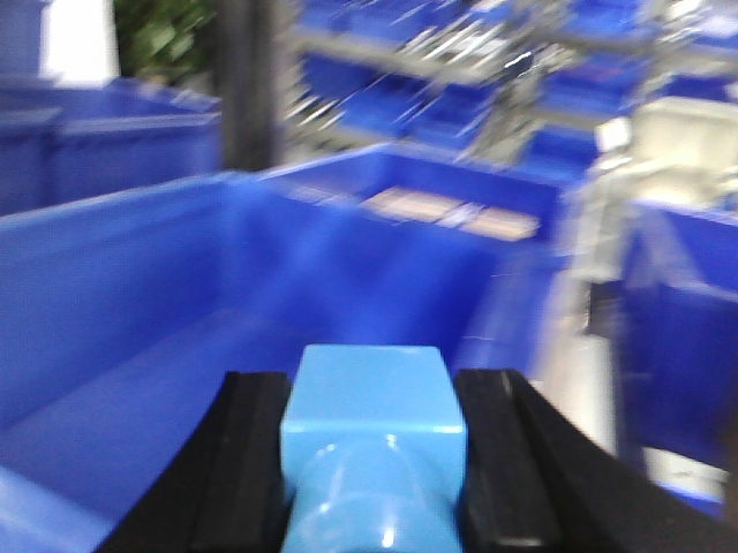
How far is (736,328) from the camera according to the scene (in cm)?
50.4

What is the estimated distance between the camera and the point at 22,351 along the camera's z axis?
0.40 m

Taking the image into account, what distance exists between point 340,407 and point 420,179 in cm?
92.9

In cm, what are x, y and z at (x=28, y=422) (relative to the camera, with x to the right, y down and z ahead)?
(-25.1, 12.1, 42.4)

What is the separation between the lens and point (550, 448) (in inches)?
3.22

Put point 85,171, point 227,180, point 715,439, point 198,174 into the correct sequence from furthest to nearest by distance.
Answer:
point 198,174 > point 85,171 > point 227,180 > point 715,439

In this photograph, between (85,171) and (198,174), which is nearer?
(85,171)

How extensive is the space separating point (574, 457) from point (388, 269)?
0.50 metres

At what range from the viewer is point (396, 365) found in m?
0.11

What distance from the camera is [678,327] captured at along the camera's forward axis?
0.53 m

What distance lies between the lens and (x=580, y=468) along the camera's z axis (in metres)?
0.08

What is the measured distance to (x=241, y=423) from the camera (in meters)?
0.09

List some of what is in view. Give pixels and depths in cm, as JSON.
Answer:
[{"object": "light blue block", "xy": [373, 433], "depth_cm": 9.1}]

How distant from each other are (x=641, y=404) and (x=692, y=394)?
0.05m

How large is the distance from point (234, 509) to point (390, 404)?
0.104 feet

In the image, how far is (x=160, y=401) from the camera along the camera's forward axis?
464 millimetres

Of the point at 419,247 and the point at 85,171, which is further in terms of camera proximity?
the point at 85,171

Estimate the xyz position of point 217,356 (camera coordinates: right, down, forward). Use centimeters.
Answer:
(-14.2, 9.3, 53.8)
